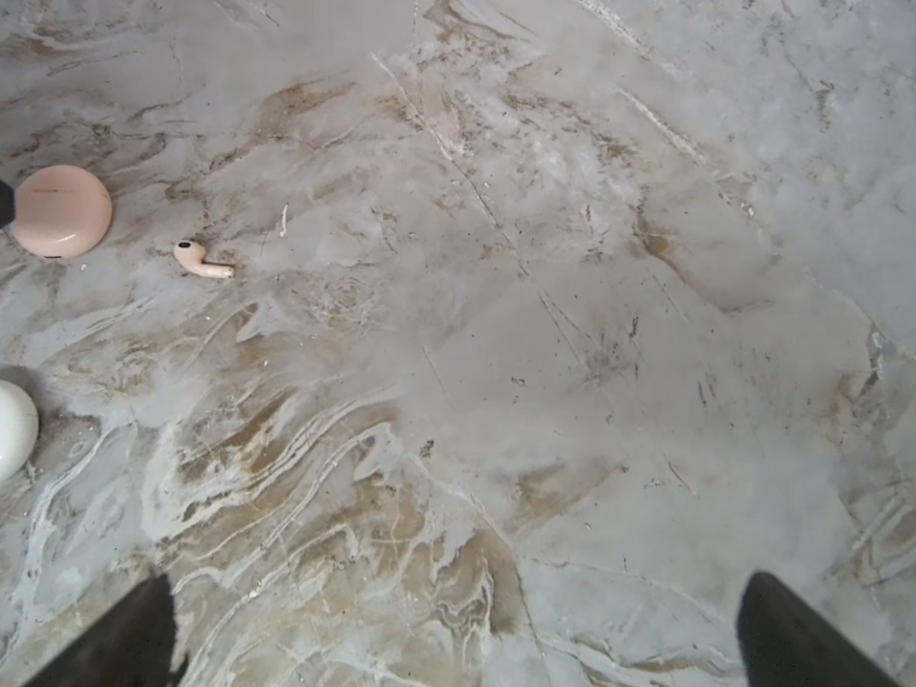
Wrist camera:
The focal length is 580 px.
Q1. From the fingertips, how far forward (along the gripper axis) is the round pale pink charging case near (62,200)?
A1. 23.4 centimeters.

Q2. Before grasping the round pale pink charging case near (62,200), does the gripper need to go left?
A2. Yes.

